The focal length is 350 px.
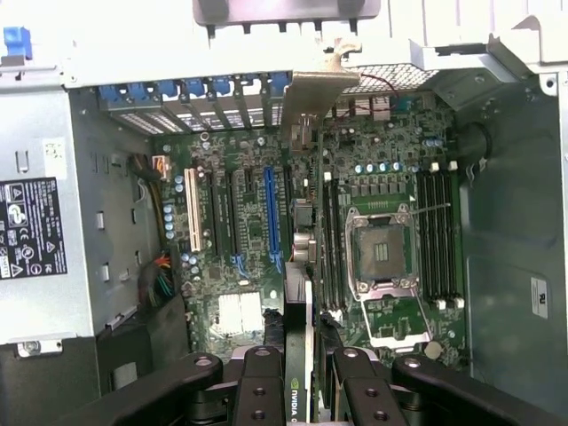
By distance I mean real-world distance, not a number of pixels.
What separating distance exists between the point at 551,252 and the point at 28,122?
371mm

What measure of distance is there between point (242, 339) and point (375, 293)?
0.153m

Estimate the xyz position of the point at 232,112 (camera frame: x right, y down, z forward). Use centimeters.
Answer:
(-4.4, -9.1, 30.3)

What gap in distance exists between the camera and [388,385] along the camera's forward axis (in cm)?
8.9

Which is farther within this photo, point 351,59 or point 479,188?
point 479,188

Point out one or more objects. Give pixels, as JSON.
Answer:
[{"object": "gpu", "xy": [312, 95]}]

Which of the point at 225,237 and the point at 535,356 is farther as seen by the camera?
the point at 225,237

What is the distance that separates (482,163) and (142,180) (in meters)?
0.329

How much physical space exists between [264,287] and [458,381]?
0.297m

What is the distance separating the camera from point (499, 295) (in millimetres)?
327

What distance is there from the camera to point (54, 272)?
22.9 cm

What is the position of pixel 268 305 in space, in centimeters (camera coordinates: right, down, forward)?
(-1.6, 9.6, 37.9)

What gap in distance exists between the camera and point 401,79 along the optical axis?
11.72 inches

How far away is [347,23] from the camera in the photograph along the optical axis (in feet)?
1.281

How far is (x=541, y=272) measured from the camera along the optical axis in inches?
10.49

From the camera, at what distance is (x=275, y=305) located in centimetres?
37.9

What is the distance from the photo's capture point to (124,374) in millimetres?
248

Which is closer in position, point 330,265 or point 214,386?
point 214,386
